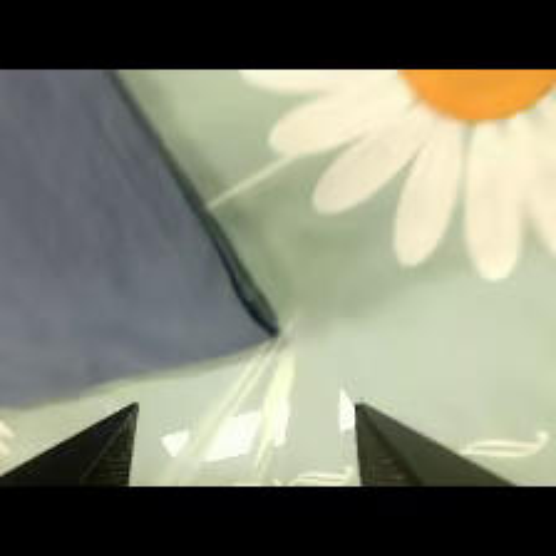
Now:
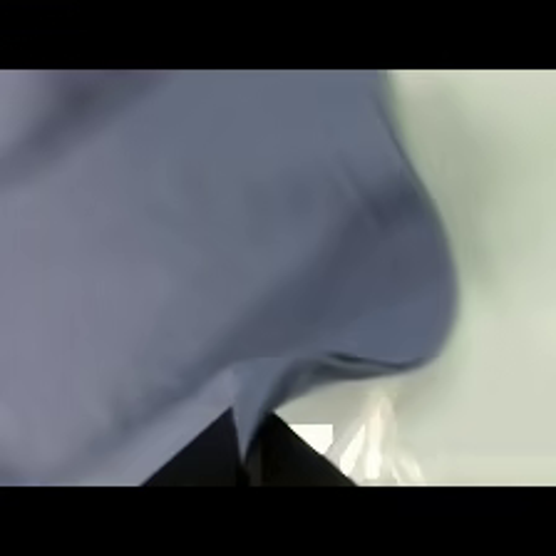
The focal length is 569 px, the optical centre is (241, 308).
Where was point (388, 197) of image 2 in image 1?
out of view
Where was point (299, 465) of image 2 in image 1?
on the gripper
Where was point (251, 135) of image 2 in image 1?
out of view
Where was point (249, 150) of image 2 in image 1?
out of view
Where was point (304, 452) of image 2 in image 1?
on the gripper
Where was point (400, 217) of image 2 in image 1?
out of view
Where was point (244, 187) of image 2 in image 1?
out of view
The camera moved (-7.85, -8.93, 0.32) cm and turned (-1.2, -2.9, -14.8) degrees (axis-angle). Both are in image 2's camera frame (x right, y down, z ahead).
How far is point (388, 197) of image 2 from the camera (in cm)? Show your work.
In image 1: out of view, so can't triangulate
Depth by eye ≈ 18.5 cm
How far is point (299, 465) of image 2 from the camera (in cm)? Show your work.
In image 1: it moves with the camera, so can't triangulate
Depth by eye ≈ 14.2 cm
